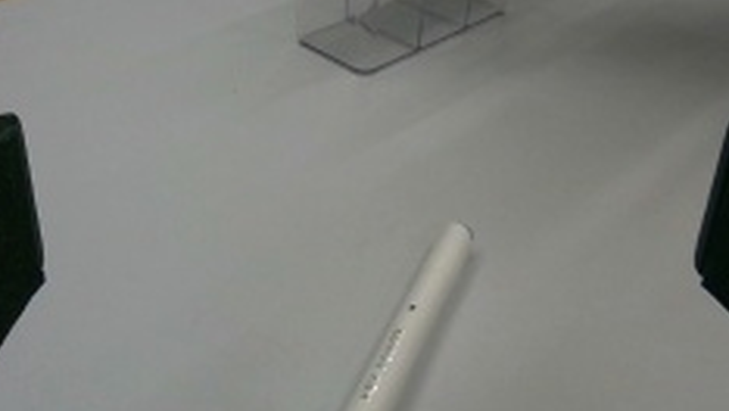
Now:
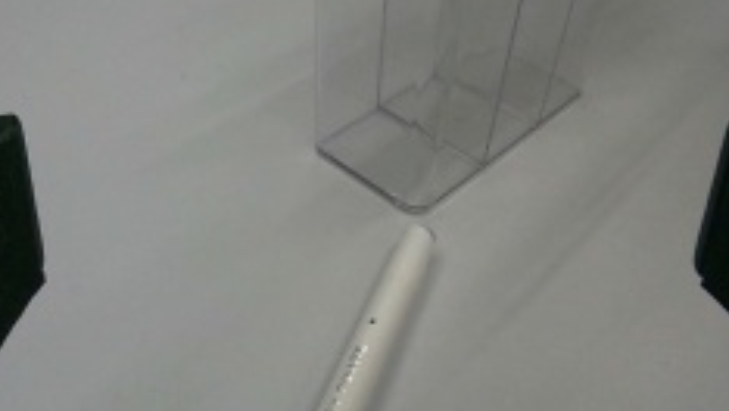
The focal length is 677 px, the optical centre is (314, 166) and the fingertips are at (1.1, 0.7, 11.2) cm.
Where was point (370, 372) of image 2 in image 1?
[409, 353]
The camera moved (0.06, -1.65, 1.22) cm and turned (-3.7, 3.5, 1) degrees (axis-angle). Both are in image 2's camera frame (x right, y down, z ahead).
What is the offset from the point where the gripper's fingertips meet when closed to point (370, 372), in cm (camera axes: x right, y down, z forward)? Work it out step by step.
Match in image 1: (409, 353)
Lens distortion: small
With the camera's turn undone = (409, 353) rotated by (3.7, -3.5, -1) degrees = (369, 304)
Disparity in y = 304 - 372 = -68 px
Pixels from centre = 304 - 166 = 138 px
Depth = (focal length · move down - pixels from centre · move ahead) / disparity = (677 · (-1.65) - 138 · 1.22) / (-68) = (-1117.05 - 168.36) / (-68) = -1285.41 / (-68) = 18.9 cm
Right of the camera = (x - centre x) · depth / focal length = (370 - 314) · 18.9 / 677 = 1.6 cm
Down from the camera = (y - centre y) · depth / focal length = (372 - 166) · 18.9 / 677 = 5.8 cm
Offset = (right, down, depth) - fingertips = (1.6, 5.8, 18.9) - (1.1, 0.7, 11.2) = (0.5, 5.1, 7.7) cm
Between the fingers? no
